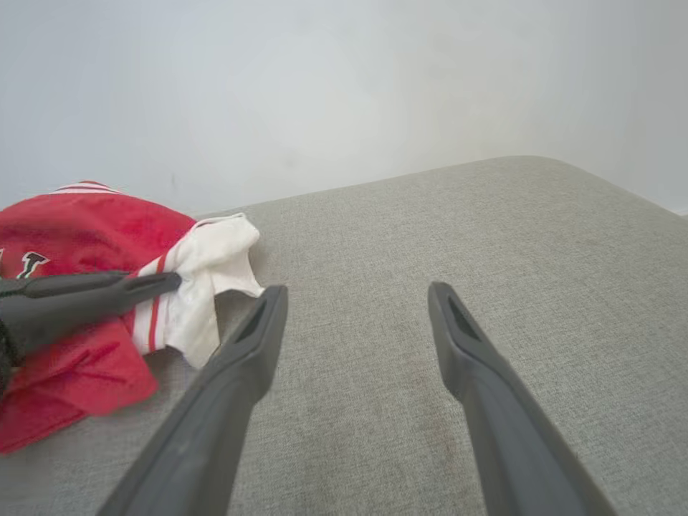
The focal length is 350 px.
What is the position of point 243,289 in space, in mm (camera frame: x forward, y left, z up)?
(242, 68, -21)

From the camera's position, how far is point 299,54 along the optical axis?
1.601ft

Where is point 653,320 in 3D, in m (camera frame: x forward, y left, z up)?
(0.194, -0.185, -0.038)

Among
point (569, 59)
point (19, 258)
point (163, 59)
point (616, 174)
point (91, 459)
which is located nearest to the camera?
point (91, 459)

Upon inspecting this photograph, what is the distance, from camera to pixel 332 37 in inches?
18.95

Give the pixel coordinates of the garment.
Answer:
(76, 223)

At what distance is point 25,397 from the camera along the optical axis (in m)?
0.183

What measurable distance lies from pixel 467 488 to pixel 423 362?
0.065 metres

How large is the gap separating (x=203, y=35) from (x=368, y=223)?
0.355m

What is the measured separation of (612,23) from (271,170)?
1.932 ft

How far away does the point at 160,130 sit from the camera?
51.7cm

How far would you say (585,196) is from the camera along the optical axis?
1.097ft

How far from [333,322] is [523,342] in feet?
0.379

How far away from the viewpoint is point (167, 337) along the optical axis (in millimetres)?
204

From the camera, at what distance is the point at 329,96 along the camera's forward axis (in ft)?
1.714

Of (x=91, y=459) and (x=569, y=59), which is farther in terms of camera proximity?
(x=569, y=59)

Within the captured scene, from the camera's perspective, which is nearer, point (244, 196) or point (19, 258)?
point (19, 258)

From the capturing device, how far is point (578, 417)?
0.158 meters
